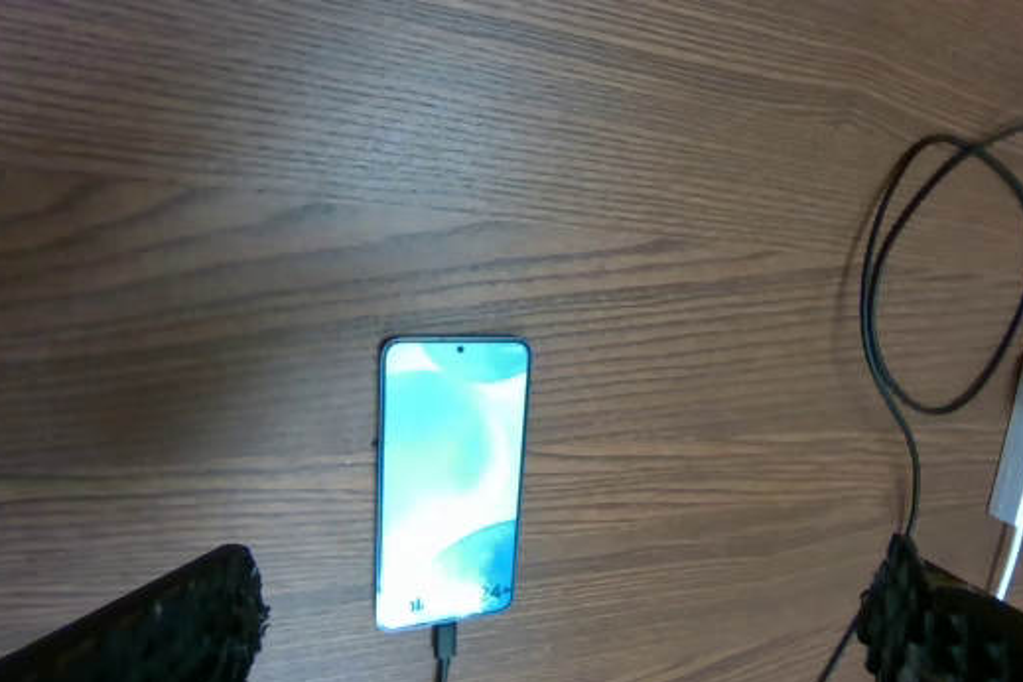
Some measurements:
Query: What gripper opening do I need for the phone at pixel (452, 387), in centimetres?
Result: 7.4 cm.
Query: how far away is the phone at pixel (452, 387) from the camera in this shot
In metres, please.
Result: 0.319 m.
